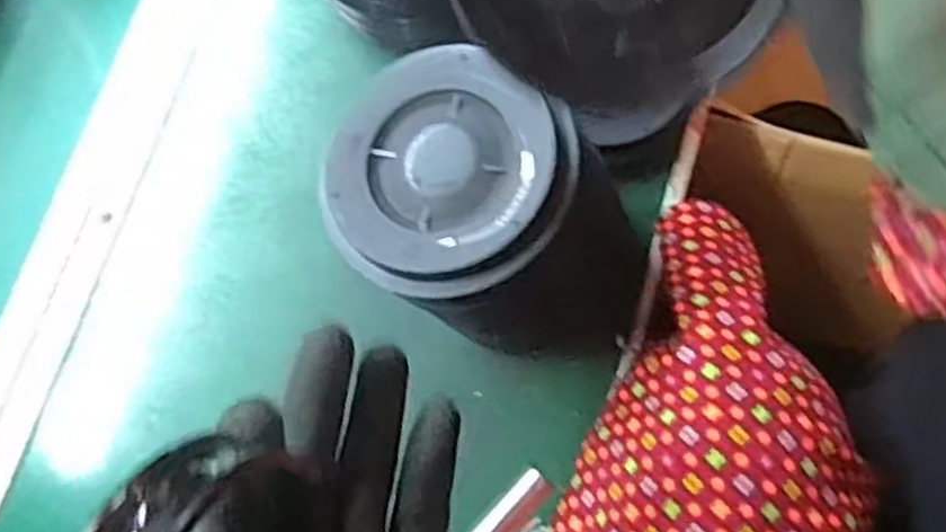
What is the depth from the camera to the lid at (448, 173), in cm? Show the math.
Edge pixels: (515, 77), (372, 282)
True span across the line of sight ≈ 11.4 cm
Apparent span = sqrt((515 - 372)^2 + (282 - 77)^2) = 250 px
Focal length ≈ 880 px
Distance from the camera = focal length * true span / apparent span = 880 * 11.4 / 250 = 40.1 cm
